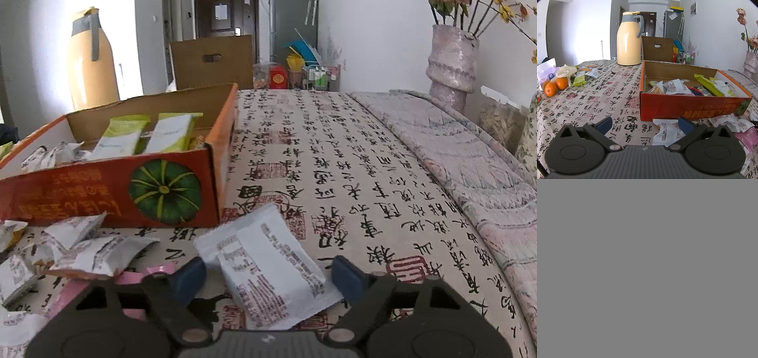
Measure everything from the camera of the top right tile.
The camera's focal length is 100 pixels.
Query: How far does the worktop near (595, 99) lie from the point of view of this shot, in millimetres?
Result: ~266 mm
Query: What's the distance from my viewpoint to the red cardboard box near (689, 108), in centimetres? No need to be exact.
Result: ~19 cm
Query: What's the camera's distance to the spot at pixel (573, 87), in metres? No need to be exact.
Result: ~0.31 m
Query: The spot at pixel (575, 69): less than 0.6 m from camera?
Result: Yes
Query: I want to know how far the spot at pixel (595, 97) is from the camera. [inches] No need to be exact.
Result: ~11 in
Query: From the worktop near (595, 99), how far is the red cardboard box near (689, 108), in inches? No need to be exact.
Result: ~9 in
